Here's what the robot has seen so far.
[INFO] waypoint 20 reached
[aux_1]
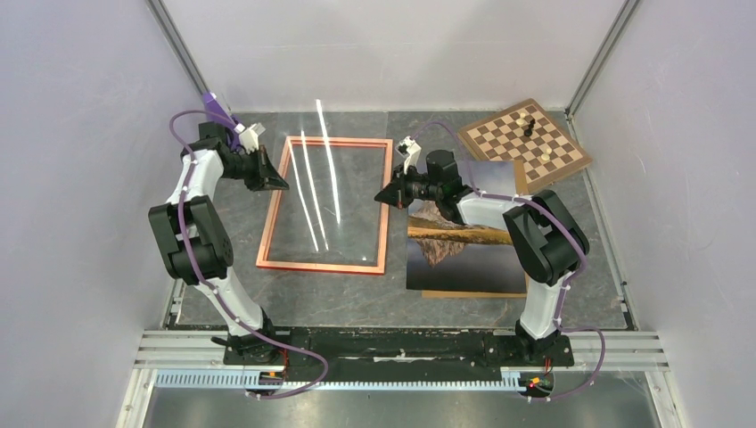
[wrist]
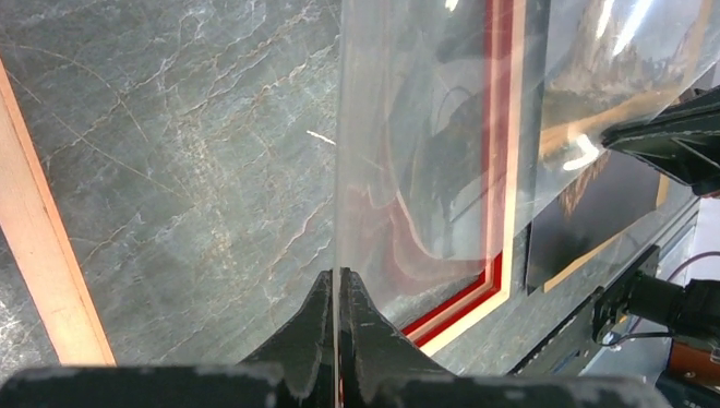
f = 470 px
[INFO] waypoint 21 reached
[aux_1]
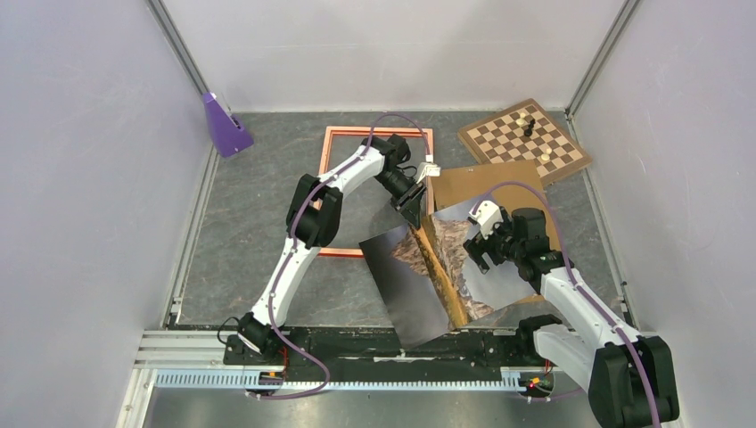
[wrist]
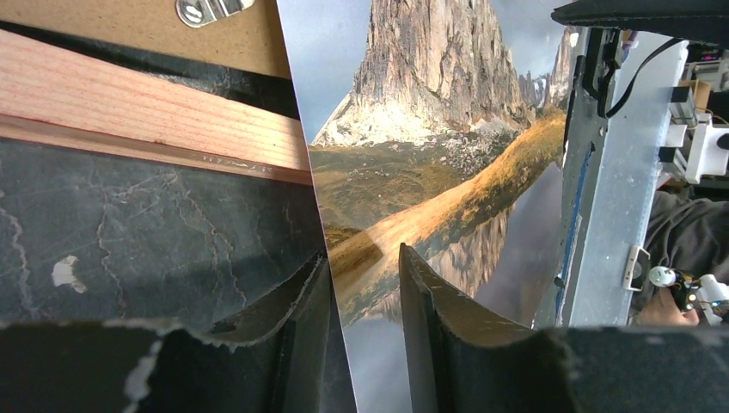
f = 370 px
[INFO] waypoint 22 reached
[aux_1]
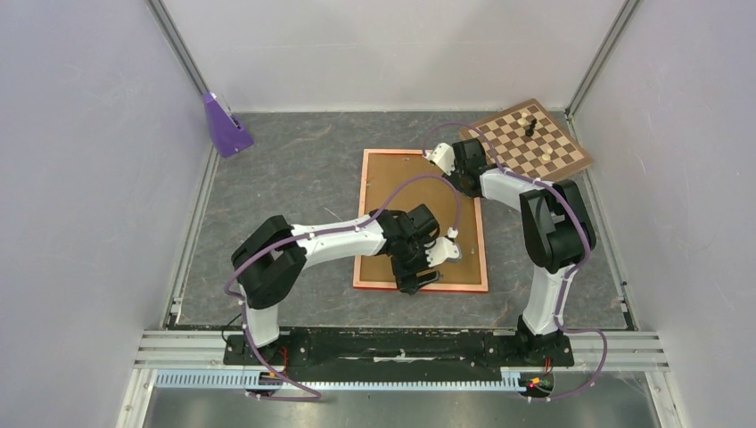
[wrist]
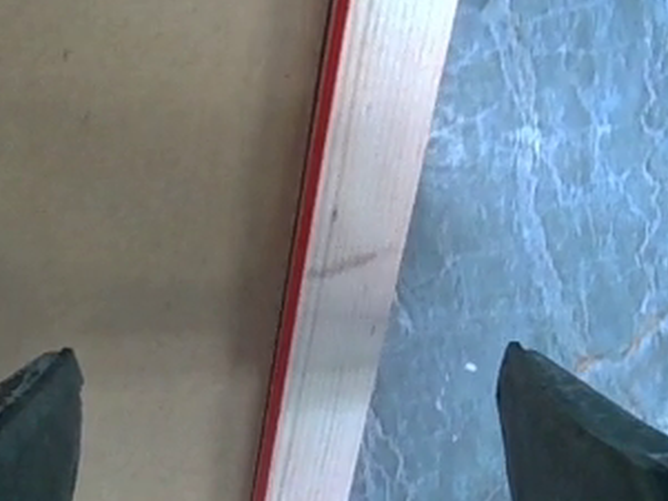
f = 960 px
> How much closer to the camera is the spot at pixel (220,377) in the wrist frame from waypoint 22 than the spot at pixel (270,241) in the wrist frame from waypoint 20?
4.1 inches
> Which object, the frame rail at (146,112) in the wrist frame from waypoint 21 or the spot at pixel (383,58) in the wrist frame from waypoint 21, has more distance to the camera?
the spot at pixel (383,58) in the wrist frame from waypoint 21
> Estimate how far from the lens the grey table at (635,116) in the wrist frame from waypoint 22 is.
6.6 inches
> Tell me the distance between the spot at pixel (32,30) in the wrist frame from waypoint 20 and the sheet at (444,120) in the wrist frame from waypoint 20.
9.7 inches
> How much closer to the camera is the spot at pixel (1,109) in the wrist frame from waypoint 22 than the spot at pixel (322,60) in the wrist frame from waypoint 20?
4.9 inches
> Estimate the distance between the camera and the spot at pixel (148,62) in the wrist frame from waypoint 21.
4.1 inches
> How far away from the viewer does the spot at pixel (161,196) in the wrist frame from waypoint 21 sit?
4.4 inches
